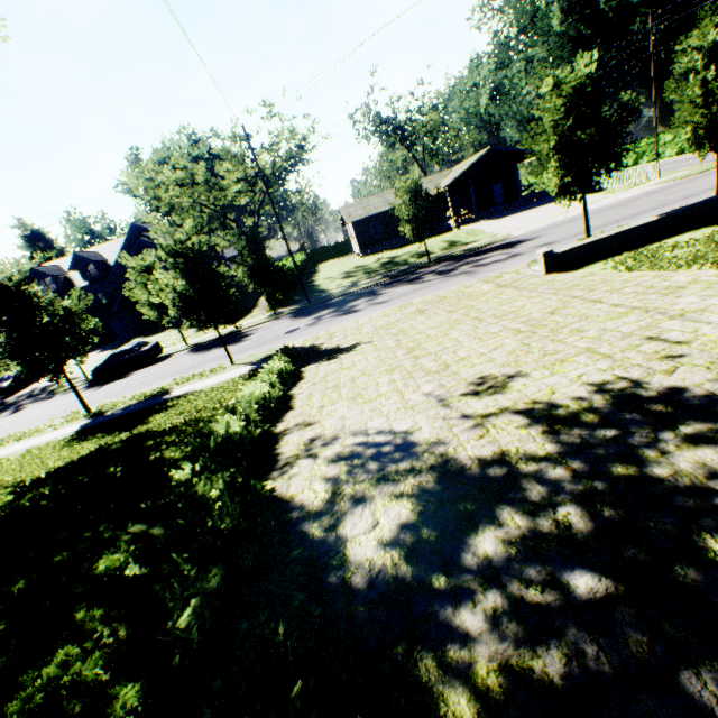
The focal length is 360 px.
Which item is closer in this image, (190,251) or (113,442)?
(113,442)

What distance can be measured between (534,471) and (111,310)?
46.4 m

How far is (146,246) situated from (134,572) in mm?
38391

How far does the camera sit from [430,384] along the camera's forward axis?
676 cm

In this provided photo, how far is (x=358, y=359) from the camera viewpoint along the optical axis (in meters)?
10.6

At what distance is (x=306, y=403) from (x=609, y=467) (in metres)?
5.93

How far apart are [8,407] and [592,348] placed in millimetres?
37482

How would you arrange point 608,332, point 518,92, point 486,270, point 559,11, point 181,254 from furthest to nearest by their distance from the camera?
point 518,92 → point 559,11 → point 486,270 → point 181,254 → point 608,332

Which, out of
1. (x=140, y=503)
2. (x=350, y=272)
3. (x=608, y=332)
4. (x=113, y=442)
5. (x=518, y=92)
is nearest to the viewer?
(x=140, y=503)

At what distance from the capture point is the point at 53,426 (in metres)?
16.5

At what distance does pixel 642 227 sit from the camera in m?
13.5

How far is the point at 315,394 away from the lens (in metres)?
8.62

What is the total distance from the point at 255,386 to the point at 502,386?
610cm

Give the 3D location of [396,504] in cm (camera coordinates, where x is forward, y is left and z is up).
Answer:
(390, -41, -158)

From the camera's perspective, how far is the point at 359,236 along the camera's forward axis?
4247 centimetres

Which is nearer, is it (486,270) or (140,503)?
(140,503)

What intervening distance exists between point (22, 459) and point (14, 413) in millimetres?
16182

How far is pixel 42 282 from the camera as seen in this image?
4178 cm

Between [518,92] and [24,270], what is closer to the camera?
[24,270]

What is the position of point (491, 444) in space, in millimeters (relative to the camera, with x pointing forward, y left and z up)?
(4301, -1593, -1028)

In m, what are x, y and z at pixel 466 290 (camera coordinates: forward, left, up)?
(15.57, -4.65, 2.99)

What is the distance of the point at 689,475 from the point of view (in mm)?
3115

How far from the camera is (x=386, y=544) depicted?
11.3 ft
